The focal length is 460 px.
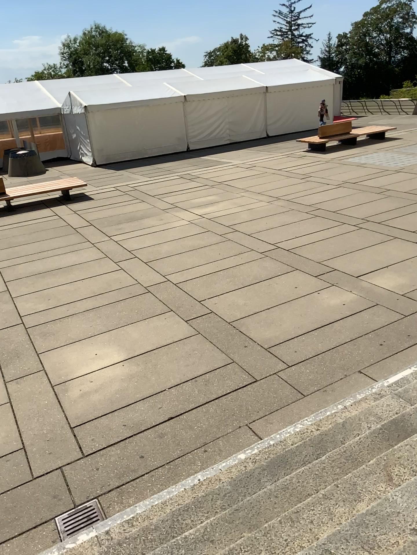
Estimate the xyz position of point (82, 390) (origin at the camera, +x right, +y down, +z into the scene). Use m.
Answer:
(-1.22, 1.16, 4.50)

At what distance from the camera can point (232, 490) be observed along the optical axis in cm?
298

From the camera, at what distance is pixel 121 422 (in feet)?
13.2

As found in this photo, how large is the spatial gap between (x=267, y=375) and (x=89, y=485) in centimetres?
195

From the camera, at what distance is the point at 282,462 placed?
3188 mm

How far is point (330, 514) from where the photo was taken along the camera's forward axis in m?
2.38

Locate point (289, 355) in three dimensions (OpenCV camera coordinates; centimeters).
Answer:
(85, 89, 484)

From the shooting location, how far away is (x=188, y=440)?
149 inches

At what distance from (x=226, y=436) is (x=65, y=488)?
1.30 meters

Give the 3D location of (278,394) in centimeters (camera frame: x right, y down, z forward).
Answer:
(66, 115, 429)

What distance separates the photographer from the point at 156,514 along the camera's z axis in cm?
290

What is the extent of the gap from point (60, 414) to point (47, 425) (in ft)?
0.53

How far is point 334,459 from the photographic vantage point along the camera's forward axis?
293 centimetres

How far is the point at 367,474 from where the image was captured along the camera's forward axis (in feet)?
8.59

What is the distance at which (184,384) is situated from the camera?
4.52 m
